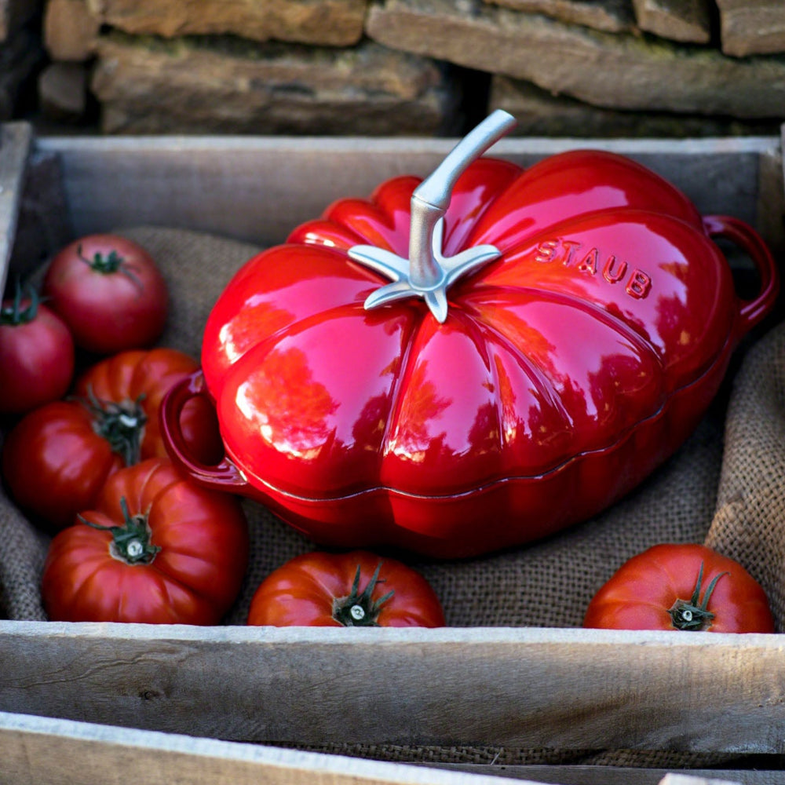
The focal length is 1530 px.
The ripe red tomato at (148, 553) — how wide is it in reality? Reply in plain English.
Best guess: 0.104 metres.
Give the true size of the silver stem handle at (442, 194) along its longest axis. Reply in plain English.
Approximately 0.088 metres.
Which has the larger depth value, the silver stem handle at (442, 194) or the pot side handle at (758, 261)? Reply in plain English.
The pot side handle, I'd say.
